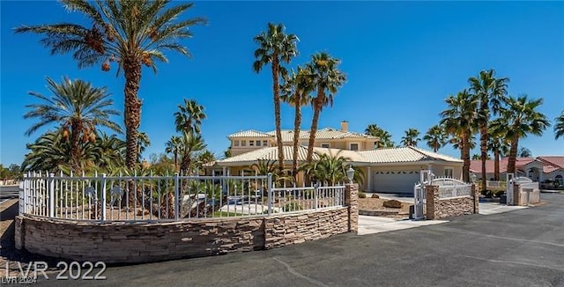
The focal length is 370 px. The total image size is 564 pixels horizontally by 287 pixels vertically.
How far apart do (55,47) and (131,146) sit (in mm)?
5374

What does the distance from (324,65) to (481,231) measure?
17.0 m

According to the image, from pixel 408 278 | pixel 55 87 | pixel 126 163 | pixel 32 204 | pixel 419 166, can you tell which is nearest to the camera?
pixel 408 278

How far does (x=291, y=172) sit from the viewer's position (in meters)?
29.5

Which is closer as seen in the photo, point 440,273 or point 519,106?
point 440,273

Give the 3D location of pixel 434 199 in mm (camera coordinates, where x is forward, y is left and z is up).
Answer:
(16156, -6593, -2427)

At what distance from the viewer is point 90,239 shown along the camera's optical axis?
7762 mm

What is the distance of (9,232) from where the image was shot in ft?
35.0

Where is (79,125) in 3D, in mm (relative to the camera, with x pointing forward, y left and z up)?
(26203, 14227, 1271)

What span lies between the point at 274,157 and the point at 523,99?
79.2 ft

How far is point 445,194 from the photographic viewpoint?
57.1ft

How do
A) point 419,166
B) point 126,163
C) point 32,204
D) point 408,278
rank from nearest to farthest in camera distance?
point 408,278 < point 32,204 < point 126,163 < point 419,166

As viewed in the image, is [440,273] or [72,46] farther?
[72,46]

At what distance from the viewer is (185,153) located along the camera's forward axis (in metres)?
15.3

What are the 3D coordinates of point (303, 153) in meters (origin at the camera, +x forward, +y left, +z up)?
(34.09, -1.98, -0.93)

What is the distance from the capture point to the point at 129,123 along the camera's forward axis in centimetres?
1582

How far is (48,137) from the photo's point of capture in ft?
97.4

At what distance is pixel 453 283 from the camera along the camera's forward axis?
6668 mm

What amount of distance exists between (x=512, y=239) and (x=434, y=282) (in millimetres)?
6388

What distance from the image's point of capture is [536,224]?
15.2m

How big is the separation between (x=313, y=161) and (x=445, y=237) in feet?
50.7

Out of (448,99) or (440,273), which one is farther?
(448,99)

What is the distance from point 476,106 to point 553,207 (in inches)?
462
